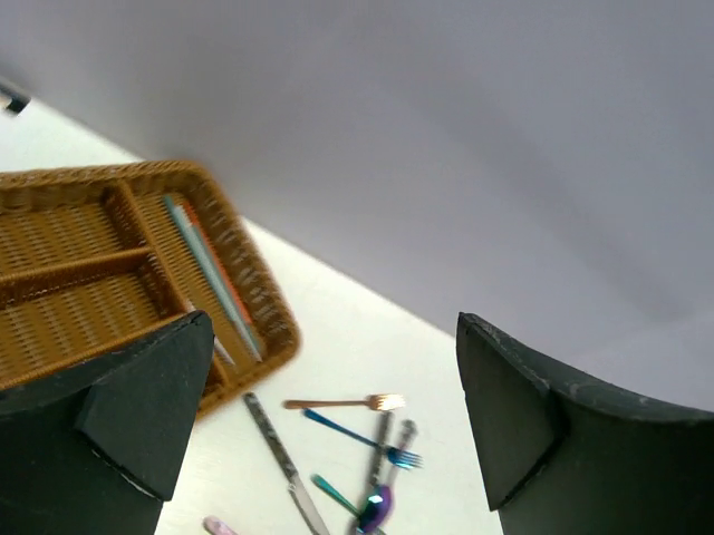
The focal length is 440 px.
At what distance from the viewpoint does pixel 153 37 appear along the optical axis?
463 mm

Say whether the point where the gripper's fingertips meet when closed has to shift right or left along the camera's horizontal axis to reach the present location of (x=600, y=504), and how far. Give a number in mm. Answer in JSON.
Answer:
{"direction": "right", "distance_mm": 44}

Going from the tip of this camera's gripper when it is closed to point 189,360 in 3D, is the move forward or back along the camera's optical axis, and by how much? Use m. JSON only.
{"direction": "back", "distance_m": 0.021}

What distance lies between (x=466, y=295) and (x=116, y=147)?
0.62 m

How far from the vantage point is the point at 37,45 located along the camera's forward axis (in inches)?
18.68

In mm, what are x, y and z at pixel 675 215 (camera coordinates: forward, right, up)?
(634, 479, 82)

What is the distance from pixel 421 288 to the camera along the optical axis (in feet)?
2.63

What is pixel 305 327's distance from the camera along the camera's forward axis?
0.66 meters

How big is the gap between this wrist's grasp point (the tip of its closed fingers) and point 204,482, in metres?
0.40

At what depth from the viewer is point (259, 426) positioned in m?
0.53

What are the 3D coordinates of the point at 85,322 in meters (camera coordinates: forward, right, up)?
(0.447, -0.271, -0.053)

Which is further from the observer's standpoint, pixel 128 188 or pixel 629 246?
pixel 629 246

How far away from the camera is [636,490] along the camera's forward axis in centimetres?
5.8

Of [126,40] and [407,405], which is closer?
[126,40]

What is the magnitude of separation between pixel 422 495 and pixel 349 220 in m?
0.43

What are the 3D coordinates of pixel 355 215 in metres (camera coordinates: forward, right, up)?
(0.662, 0.010, 0.084)

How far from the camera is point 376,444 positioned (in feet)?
2.13

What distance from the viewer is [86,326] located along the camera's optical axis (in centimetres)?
44.7

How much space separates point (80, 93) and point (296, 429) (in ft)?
1.61

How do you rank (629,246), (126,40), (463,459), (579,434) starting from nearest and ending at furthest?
(579,434), (126,40), (629,246), (463,459)

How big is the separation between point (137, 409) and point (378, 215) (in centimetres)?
58.1

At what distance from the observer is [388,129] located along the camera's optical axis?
21.35 inches

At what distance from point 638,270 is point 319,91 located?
1.994ft

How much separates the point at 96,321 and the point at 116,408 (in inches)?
16.75

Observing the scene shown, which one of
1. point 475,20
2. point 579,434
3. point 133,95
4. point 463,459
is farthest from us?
point 463,459

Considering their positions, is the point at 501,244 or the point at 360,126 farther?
the point at 501,244

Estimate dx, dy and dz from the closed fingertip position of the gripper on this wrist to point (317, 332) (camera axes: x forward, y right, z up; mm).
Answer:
(521, -42, -77)
